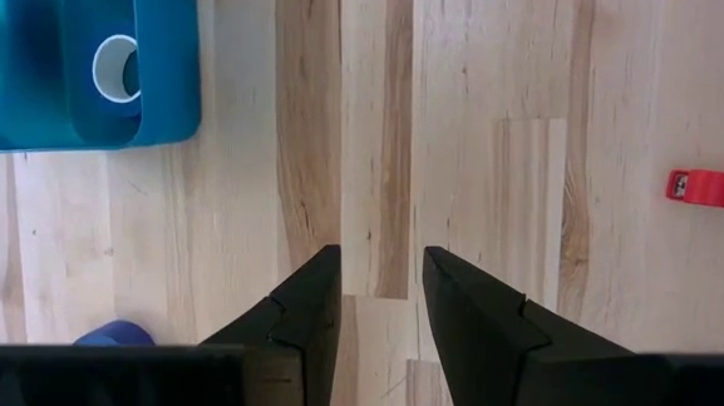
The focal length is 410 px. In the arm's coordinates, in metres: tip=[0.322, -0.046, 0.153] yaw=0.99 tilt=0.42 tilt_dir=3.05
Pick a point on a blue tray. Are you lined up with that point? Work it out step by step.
Blue tray: pixel (170, 98)
Where the gripper would land: (413, 236)
Gap right in the image ≈ -0.141 m
Gap up in the image ≈ 0.084 m
Image right, in the arm's axes = (cos(yaw), sin(yaw)) = (cos(0.99), sin(0.99)) = (0.549, 0.836)
Image up, in the arm's axes = (-sin(yaw), cos(yaw)) = (-0.836, 0.549)
Move = gap right × image right + gap up × image up = -0.141 × (0.549, 0.836) + 0.084 × (-0.836, 0.549) = (-0.148, -0.072) m
New position = tip + move = (0.322, -0.046) + (-0.148, -0.072) = (0.174, -0.118) m
Distance to move = √((-0.148)² + (-0.072)²) = 0.165 m
Lined up (within 0.02 m)? 0.165 ≥ 0.02, so no
